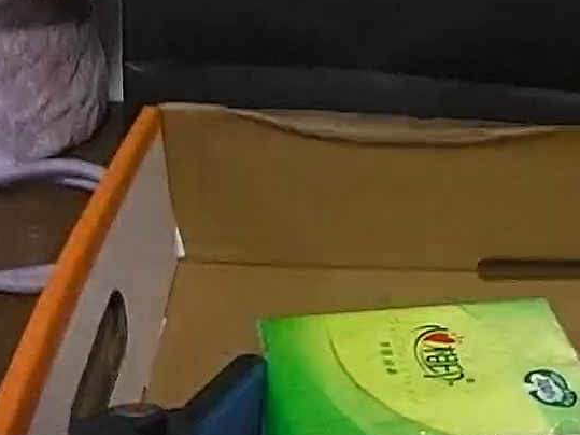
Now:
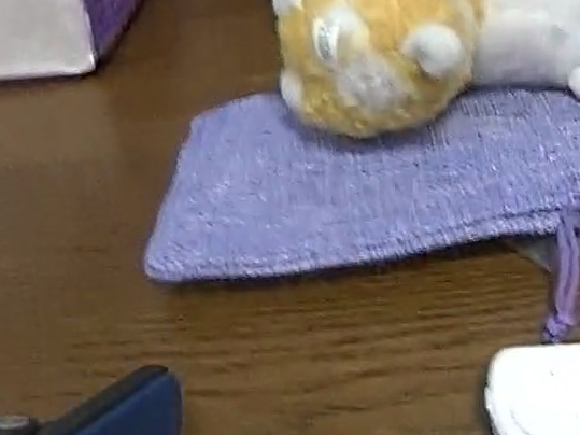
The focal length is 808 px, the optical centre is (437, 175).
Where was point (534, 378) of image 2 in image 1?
out of view
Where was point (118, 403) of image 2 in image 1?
on the gripper
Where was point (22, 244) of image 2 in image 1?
out of view
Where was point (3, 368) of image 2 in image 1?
out of view
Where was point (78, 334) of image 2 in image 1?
out of view
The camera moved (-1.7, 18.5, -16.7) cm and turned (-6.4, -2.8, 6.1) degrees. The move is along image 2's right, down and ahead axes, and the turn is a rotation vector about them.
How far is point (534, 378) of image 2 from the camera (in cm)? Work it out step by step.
Same point in image 1: out of view, so can't triangulate
Estimated depth: about 16.7 cm
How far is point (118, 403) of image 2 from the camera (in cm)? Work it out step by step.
Same point in image 1: it moves with the camera, so can't triangulate
Estimated depth: about 11.3 cm
